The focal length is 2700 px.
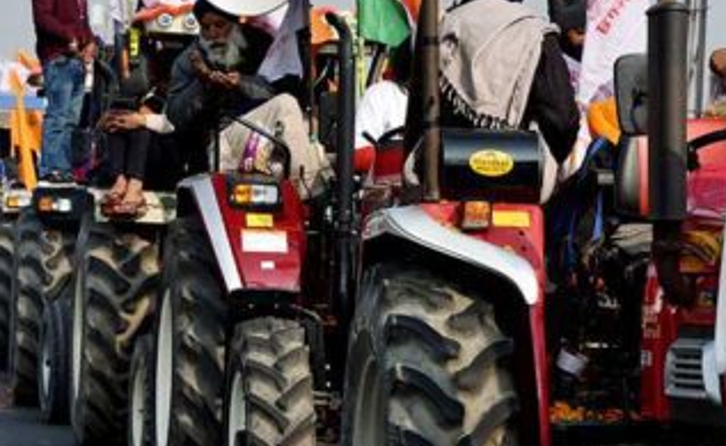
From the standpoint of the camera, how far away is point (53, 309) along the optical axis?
19227 mm

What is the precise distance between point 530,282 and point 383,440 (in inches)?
34.6

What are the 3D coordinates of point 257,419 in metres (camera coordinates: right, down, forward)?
(-0.43, 0.80, 11.01)

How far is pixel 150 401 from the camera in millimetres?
14114

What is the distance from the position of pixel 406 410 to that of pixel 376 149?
333 cm

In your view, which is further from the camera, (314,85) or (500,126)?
(314,85)

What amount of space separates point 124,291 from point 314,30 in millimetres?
3868

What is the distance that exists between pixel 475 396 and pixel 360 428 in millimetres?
1153

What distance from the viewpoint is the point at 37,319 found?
2059 centimetres

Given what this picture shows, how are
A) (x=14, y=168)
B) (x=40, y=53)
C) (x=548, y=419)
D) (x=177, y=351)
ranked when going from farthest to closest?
(x=14, y=168) > (x=40, y=53) > (x=177, y=351) > (x=548, y=419)

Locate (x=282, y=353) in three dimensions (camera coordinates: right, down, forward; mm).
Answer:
(-331, 541, 11245)

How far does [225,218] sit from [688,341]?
5114 millimetres

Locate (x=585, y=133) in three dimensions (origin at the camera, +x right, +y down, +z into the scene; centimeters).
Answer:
(90, -36, 1087)

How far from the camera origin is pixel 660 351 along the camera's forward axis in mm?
7569

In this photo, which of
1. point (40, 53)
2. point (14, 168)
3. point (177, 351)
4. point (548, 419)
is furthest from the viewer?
point (14, 168)

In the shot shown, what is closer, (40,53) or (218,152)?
(218,152)

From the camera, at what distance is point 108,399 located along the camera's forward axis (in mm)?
16899

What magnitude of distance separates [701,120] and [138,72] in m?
9.63

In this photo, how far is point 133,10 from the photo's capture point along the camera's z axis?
19654 millimetres

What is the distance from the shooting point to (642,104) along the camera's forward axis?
25.3ft

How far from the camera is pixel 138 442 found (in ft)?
49.8

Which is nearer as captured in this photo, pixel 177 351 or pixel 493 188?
pixel 493 188

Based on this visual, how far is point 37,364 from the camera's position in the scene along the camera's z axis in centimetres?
2095
